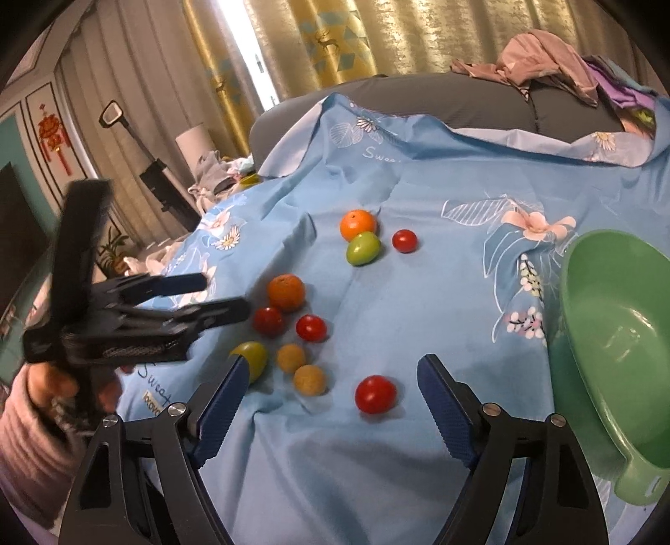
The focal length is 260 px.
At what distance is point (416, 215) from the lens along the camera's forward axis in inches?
11.95

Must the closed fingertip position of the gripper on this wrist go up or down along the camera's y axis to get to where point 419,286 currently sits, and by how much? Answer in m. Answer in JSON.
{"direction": "up", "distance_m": 0.038}

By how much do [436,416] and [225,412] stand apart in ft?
0.27

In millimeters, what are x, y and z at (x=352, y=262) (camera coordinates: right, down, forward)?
(21, -28, 291)

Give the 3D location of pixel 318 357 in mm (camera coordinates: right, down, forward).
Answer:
(-14, 62, 225)

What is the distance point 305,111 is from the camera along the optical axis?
545 millimetres

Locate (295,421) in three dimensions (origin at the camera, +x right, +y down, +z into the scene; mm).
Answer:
(-26, 91, 158)

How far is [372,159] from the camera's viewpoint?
0.52m

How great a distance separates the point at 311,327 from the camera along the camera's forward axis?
0.23 metres

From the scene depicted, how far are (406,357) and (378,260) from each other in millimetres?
130

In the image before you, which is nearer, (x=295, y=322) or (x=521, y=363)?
(x=521, y=363)

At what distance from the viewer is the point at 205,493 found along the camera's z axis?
44 millimetres

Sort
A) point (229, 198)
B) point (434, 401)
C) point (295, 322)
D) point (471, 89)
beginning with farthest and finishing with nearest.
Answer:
1. point (229, 198)
2. point (471, 89)
3. point (295, 322)
4. point (434, 401)

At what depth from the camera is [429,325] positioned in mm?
214

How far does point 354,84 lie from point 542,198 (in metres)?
0.52

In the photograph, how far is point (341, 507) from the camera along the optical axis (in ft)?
0.38

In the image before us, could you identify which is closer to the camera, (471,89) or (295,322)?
(295,322)

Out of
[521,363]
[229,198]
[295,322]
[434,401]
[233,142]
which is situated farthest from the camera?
[233,142]

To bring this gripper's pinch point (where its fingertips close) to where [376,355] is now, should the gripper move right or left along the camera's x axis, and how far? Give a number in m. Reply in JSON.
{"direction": "right", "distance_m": 0.035}

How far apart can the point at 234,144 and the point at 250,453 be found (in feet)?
4.42

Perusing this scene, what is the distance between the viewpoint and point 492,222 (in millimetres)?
256

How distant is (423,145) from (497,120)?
0.626 feet

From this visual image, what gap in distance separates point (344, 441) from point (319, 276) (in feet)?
0.66

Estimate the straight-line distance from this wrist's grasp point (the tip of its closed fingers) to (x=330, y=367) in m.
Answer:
0.09

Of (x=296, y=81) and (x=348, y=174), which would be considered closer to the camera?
(x=348, y=174)

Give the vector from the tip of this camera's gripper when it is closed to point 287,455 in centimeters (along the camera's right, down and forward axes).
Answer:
(-2.9, 6.7, 0.5)

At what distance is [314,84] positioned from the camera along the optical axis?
833 millimetres
